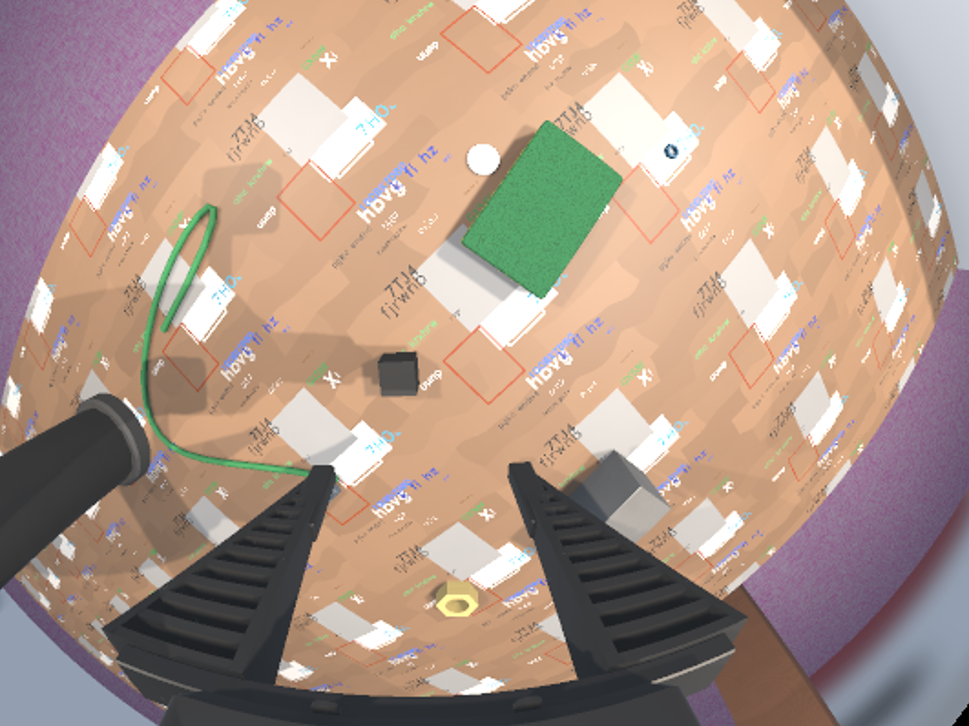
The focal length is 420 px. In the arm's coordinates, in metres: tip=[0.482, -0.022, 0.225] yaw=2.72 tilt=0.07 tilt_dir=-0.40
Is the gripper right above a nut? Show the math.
Nut: at (457, 606)
Going straight down, the gripper lands at: (435, 367)
Gap right in the picture: about 0.020 m
Gap up in the picture: about -0.226 m
Picture right, in the arm's axes = (cos(yaw), sin(yaw)) = (cos(2.72), sin(2.72)) = (-0.912, 0.409)
Picture up, in the arm's axes = (-sin(yaw), cos(yaw)) = (-0.409, -0.912)
Move = gap right * picture right + gap up * picture up = 0.020 * (-0.912, 0.409) + (-0.226) * (-0.409, -0.912) = (0.074, 0.214) m
New position = tip + move = (0.482, -0.022) + (0.074, 0.214) = (0.556, 0.192) m
Distance to move = sqrt(0.074^2 + 0.214^2) = 0.226 m
Lined up (within 0.02 m)? 0.226 >= 0.02, so no
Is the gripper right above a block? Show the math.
Block: at (398, 374)
Going straight down, the gripper lands at: (435, 367)
Gap right in the picture: about -0.022 m
Gap up in the picture: about 0.002 m
Picture right, in the arm's axes = (cos(yaw), sin(yaw)) = (cos(2.72), sin(2.72)) = (-0.912, 0.409)
Picture up, in the arm's axes = (-sin(yaw), cos(yaw)) = (-0.409, -0.912)
Move = gap right * picture right + gap up * picture up = -0.022 * (-0.912, 0.409) + 0.002 * (-0.409, -0.912) = (0.019, -0.011) m
New position = tip + move = (0.482, -0.022) + (0.019, -0.011) = (0.501, -0.033) m
Distance to move = sqrt(0.019^2 + (-0.011)^2) = 0.022 m
Lined up (within 0.02 m)? 0.022 >= 0.02, so no
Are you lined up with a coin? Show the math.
Coin: at (482, 159)
Going straight down, the gripper lands at: (435, 367)
Gap right in the picture: about 0.030 m
Gap up in the picture: about 0.137 m
Picture right, in the arm's axes = (cos(yaw), sin(yaw)) = (cos(2.72), sin(2.72)) = (-0.912, 0.409)
Picture up, in the arm's axes = (-sin(yaw), cos(yaw)) = (-0.409, -0.912)
Move = gap right * picture right + gap up * picture up = 0.030 * (-0.912, 0.409) + 0.137 * (-0.409, -0.912) = (-0.083, -0.113) m
New position = tip + move = (0.482, -0.022) + (-0.083, -0.113) = (0.399, -0.135) m
Distance to move = sqrt((-0.083)^2 + (-0.113)^2) = 0.140 m
Lined up (within 0.02 m)? 0.140 >= 0.02, so no
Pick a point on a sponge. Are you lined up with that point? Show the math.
Sponge: at (542, 210)
Going straight down, the gripper lands at: (435, 367)
Gap right in the picture: about 0.064 m
Gap up in the picture: about 0.103 m
Picture right, in the arm's axes = (cos(yaw), sin(yaw)) = (cos(2.72), sin(2.72)) = (-0.912, 0.409)
Picture up, in the arm's axes = (-sin(yaw), cos(yaw)) = (-0.409, -0.912)
Move = gap right * picture right + gap up * picture up = 0.064 * (-0.912, 0.409) + 0.103 * (-0.409, -0.912) = (-0.100, -0.068) m
New position = tip + move = (0.482, -0.022) + (-0.100, -0.068) = (0.382, -0.090) m
Distance to move = sqrt((-0.100)^2 + (-0.068)^2) = 0.121 m
Lined up (within 0.02 m)? 0.121 >= 0.02, so no
